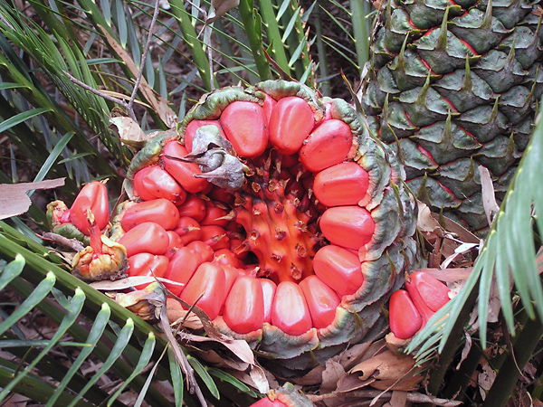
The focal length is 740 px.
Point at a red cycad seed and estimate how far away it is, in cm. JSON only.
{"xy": [244, 306], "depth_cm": 44.3}
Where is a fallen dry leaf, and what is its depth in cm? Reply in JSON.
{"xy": [144, 84], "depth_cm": 56.7}
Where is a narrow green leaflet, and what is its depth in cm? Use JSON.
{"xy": [204, 376], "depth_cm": 42.0}
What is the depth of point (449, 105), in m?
0.548
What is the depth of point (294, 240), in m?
0.487
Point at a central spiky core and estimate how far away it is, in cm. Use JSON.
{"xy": [276, 224], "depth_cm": 48.6}
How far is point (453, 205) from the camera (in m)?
0.568
